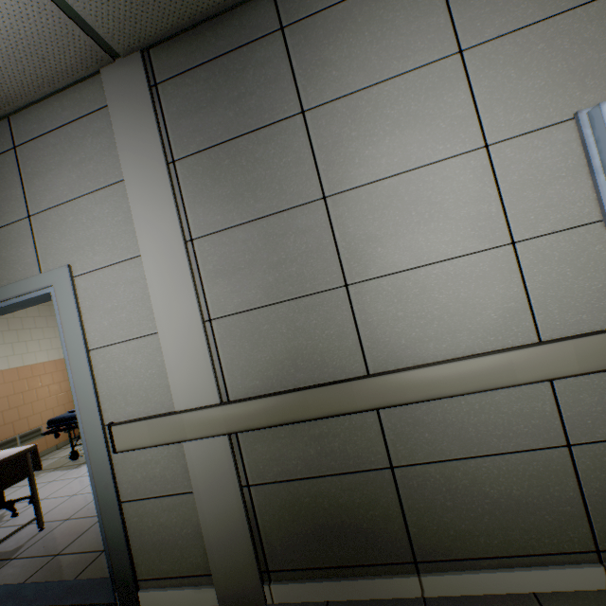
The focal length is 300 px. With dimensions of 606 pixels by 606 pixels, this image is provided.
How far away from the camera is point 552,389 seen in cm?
142

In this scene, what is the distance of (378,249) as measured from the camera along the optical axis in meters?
1.58

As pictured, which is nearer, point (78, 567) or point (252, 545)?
point (252, 545)

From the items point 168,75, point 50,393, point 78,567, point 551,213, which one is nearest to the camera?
point 551,213

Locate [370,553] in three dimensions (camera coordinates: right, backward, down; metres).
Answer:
(0.36, -1.60, 1.32)

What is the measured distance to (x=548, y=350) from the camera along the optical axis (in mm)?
1376

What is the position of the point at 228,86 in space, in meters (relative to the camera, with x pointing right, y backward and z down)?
(-0.43, -1.74, -1.24)

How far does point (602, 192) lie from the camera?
123cm

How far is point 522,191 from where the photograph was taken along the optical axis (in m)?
1.44

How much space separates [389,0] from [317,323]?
170cm

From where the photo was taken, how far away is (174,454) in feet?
6.01

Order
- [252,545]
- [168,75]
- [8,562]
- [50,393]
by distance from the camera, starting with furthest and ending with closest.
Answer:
[50,393] → [8,562] → [168,75] → [252,545]

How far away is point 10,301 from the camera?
2076 millimetres

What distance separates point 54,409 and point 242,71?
7756mm

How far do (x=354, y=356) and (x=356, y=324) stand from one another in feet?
0.56

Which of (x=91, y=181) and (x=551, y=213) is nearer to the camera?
(x=551, y=213)

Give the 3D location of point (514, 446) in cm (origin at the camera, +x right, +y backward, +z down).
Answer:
(102, -146, 69)

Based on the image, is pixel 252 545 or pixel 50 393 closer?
pixel 252 545

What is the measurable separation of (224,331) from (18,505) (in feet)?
15.1

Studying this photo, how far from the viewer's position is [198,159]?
1.78 m

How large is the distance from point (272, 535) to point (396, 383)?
3.71ft

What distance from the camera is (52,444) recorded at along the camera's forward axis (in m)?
6.27

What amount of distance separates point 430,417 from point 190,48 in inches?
97.0
